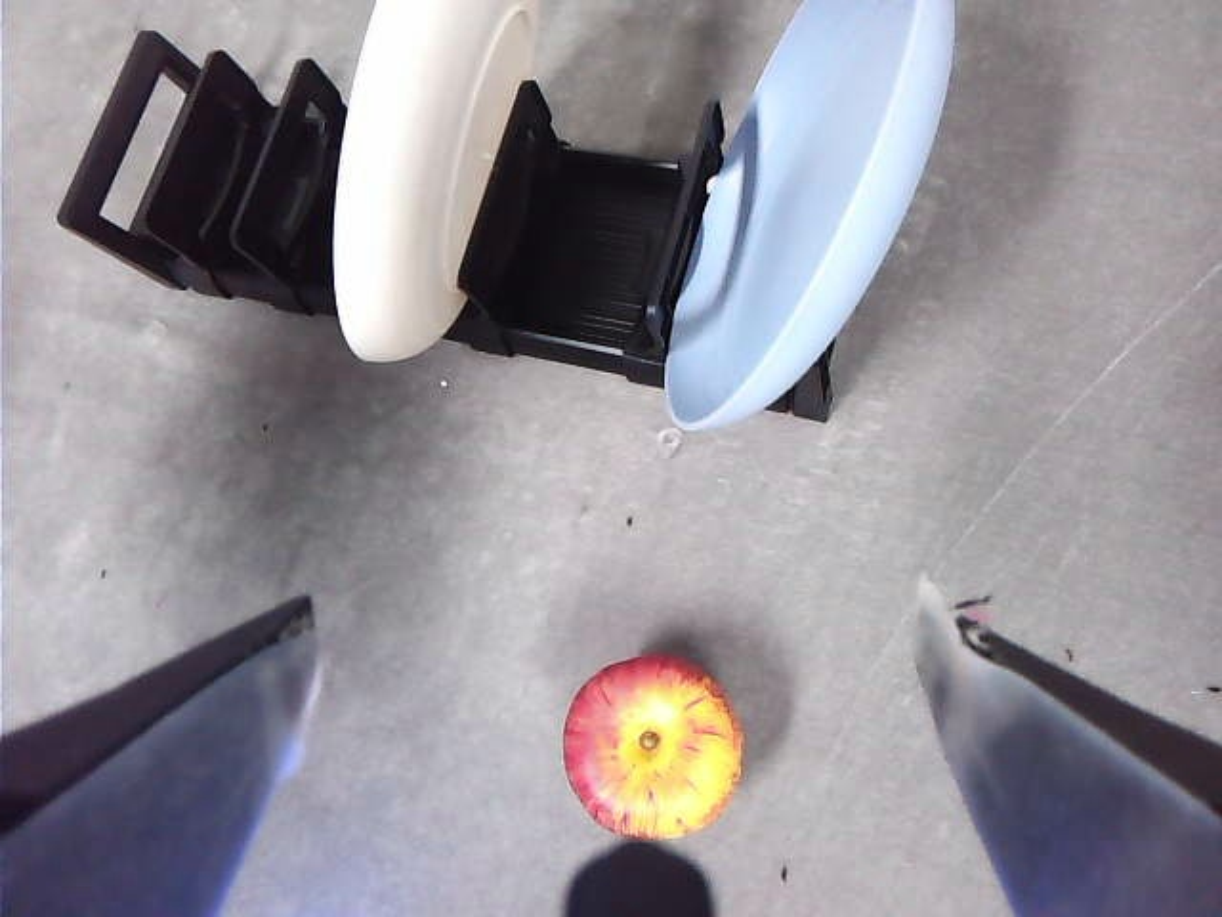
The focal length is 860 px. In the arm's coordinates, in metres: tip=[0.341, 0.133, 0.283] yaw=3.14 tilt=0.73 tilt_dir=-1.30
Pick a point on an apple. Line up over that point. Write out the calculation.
Apple: pixel (652, 747)
Spot straight below the gripper: (758, 704)
Offset right in the image ~ -0.036 m
Offset up in the image ~ -0.018 m
Image right, in the arm's axes = (cos(yaw), sin(yaw)) = (cos(3.14), sin(3.14)) = (-1.000, 0.002)
Image up, in the arm's axes = (-sin(yaw), cos(yaw)) = (-0.002, -1.000)
Move = offset right * image right + offset up * image up = -0.036 * (-1.000, 0.002) + (-0.018) * (-0.002, -1.000) = (0.036, 0.018) m
New position = tip + move = (0.341, 0.133) + (0.036, 0.018) = (0.377, 0.151) m
Distance to move = sqrt(0.036**2 + 0.018**2) = 0.040 m
Lined up before moving (within 0.02 m)? 0.040 >= 0.02, so no
